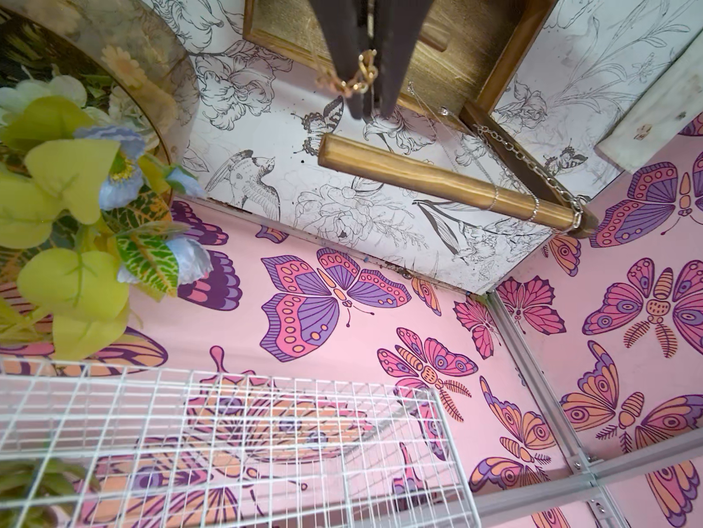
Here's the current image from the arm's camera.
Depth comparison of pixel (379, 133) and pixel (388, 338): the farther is pixel (388, 338).
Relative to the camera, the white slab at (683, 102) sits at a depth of 16.9 inches.
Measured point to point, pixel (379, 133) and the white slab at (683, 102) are 19.2 inches apart.
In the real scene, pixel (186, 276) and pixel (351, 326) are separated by 11.9 inches, point to point.
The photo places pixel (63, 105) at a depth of 7.5 inches.
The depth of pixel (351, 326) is 19.0 inches.
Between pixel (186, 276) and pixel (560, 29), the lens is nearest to pixel (186, 276).
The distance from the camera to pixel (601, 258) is 23.1 inches.
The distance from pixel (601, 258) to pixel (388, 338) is 19.3 inches.
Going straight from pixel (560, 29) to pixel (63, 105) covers 19.7 inches.
